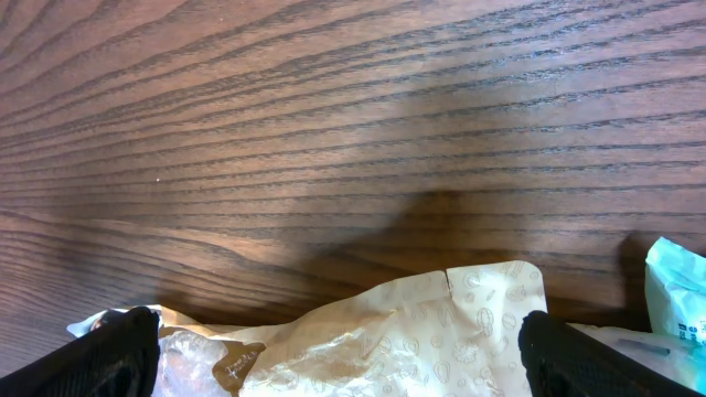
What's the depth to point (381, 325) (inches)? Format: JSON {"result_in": 5}
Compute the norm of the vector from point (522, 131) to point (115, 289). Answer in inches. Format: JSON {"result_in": 9}
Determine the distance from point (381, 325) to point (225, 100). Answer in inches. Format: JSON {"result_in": 5}
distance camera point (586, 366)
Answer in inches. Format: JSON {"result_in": 3}
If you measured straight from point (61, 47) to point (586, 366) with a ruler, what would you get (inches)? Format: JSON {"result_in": 10}
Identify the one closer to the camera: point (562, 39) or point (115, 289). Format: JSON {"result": "point (562, 39)"}
